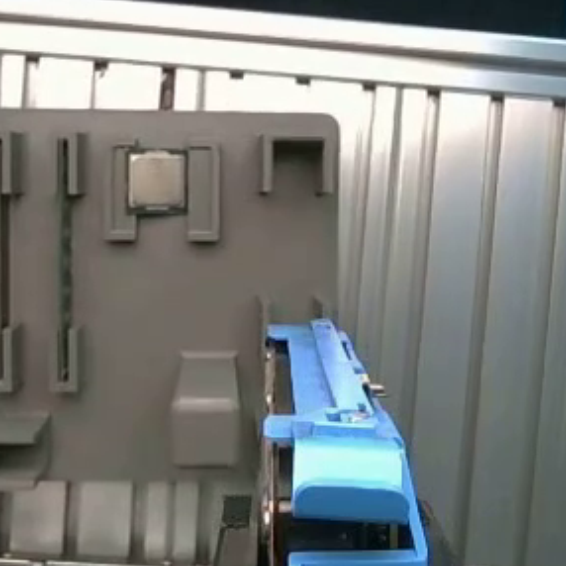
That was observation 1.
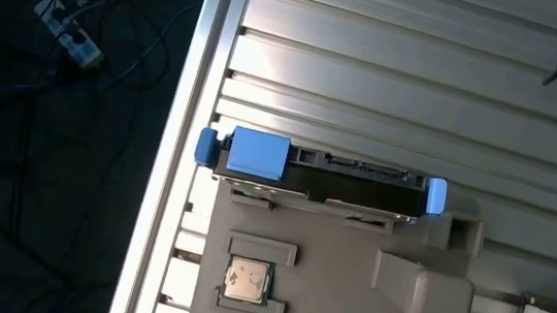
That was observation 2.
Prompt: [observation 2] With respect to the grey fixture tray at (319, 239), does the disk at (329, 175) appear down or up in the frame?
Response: up

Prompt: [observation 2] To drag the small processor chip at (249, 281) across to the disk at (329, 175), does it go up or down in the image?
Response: up

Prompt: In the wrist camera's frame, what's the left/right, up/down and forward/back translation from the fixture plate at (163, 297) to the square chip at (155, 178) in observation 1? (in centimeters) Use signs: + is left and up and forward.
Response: (+0.3, +6.9, -1.1)

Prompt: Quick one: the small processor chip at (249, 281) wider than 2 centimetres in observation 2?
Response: Yes

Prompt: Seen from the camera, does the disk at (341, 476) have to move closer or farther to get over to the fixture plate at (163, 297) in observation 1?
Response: farther

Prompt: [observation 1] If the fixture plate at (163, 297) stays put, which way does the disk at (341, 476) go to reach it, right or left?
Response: left

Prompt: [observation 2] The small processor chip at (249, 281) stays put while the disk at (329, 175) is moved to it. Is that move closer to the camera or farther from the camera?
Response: farther

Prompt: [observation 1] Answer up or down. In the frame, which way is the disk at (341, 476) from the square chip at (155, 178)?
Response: down

